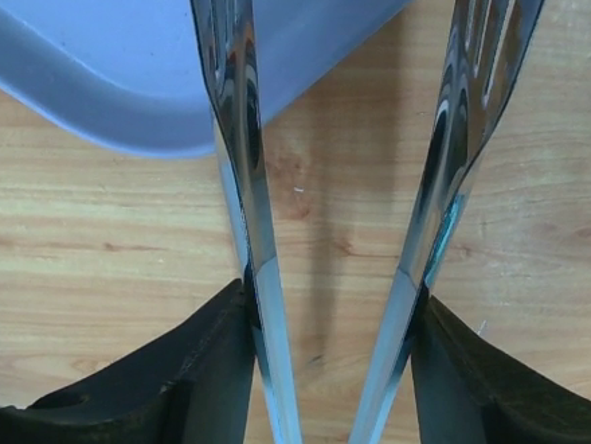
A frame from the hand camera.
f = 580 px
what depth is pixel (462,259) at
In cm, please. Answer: 17.6 cm.
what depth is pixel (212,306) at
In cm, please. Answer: 12.4 cm.
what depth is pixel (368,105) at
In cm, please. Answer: 14.0 cm.
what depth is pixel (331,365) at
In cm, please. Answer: 23.3 cm.
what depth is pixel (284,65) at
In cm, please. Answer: 12.5 cm.
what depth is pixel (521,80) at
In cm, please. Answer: 12.9 cm.
